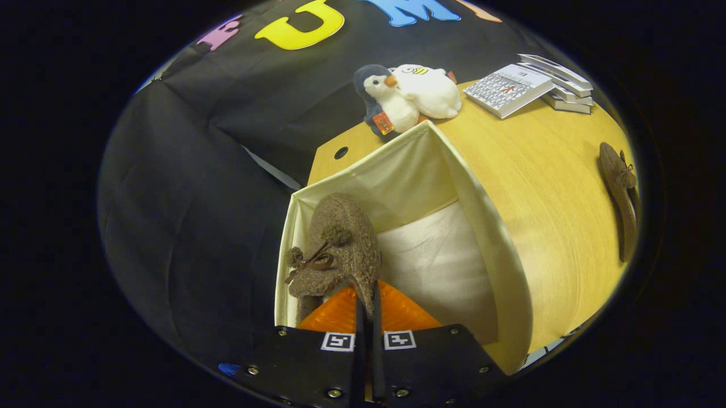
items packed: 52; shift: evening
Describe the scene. A gripper with orange parts holds a brown, fuzzy shoe-like item at a cream fabric box. Around the box, on a light wood-look table, are a penguin plush, a white plush, a stack of books and another brown item. Black cloth hangs behind, with colourful letters near the top.
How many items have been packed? 52 items have been packed.
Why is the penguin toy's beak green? The penguin toy's beak isn't green; it's orange.
Work out how far point (257, 255) is from the camera's viewpoint. Give it in inches. 27.2
how far away is the brown woolly shoe @ (341, 243) from the camera in this shot
Give it in inches. 5.6
What's the depth to point (244, 117)? Give it in inches. 22.9
Out of point (333, 73) and point (484, 101), which is closer in? point (484, 101)
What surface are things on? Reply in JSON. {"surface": "table", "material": "light wood or wood-look"}
